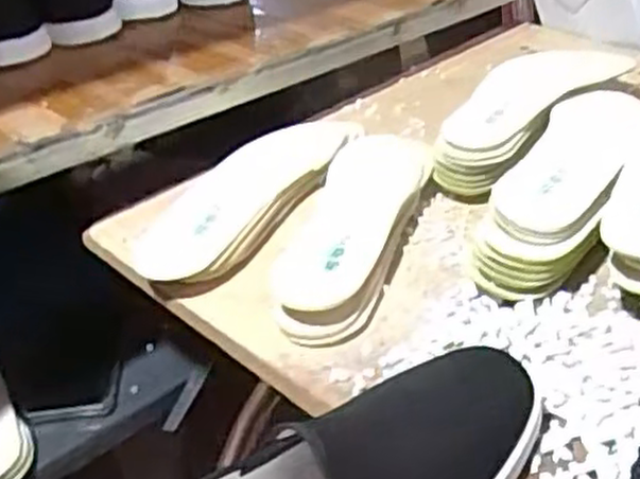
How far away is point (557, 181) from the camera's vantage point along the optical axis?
57.2 cm

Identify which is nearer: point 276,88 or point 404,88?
point 276,88

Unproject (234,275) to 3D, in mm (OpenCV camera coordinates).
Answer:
(-64, 26, 627)

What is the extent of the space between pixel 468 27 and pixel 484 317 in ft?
1.568

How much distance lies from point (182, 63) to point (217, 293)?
247 mm

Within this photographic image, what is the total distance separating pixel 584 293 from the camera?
0.547 m

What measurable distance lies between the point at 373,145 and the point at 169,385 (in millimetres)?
323

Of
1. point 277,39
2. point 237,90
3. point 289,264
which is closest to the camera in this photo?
point 289,264

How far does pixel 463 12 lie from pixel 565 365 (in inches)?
20.49

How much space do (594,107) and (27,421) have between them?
0.591m

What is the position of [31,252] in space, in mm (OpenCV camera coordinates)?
(-333, 14, 996)

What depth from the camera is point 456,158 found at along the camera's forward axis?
642 mm

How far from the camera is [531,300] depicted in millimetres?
532

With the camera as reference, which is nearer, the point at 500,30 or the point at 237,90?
the point at 237,90

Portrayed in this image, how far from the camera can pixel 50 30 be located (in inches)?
32.07

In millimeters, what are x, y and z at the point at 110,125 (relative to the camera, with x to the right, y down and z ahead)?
(-166, -92, 673)

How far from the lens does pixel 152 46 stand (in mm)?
848

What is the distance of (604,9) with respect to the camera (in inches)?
34.16

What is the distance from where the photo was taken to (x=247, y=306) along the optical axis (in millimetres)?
593

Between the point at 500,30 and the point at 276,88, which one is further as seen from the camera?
the point at 500,30

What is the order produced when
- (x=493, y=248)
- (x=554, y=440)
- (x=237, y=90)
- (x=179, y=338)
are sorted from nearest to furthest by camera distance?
1. (x=554, y=440)
2. (x=493, y=248)
3. (x=237, y=90)
4. (x=179, y=338)

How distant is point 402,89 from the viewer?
0.852 metres

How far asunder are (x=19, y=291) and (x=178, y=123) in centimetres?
38.8
